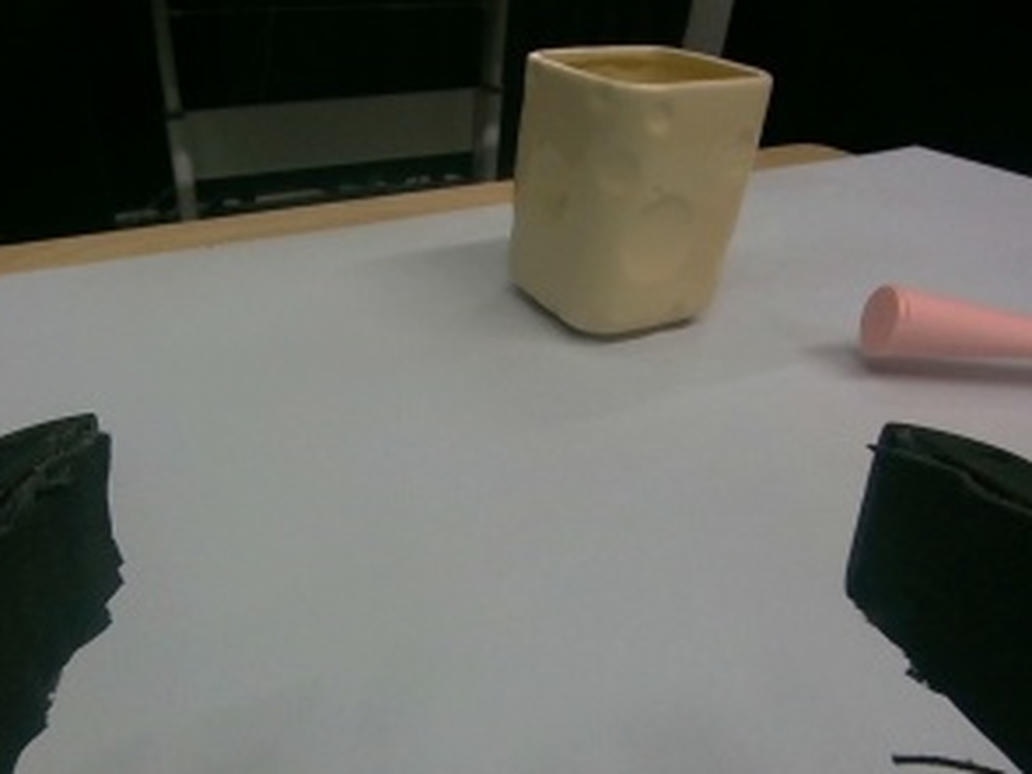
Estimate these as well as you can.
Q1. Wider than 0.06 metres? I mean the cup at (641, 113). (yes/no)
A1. yes

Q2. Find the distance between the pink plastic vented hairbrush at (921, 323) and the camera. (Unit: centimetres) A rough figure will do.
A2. about 31 centimetres

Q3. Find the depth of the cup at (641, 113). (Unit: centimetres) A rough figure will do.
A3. about 29 centimetres

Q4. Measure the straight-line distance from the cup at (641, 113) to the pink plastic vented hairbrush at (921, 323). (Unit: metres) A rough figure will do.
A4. about 0.15 metres

